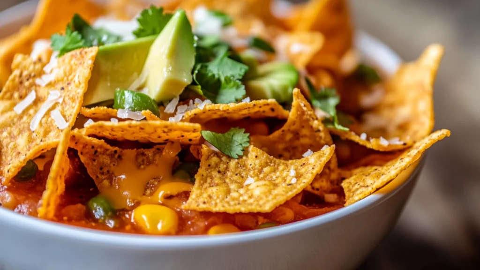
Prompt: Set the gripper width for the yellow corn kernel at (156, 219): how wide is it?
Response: 0.8 cm

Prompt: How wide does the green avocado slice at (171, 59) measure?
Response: 1.4 cm

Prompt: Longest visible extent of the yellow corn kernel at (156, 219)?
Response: 1.3 cm

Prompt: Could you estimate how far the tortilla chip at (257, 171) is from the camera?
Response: 20.3 cm

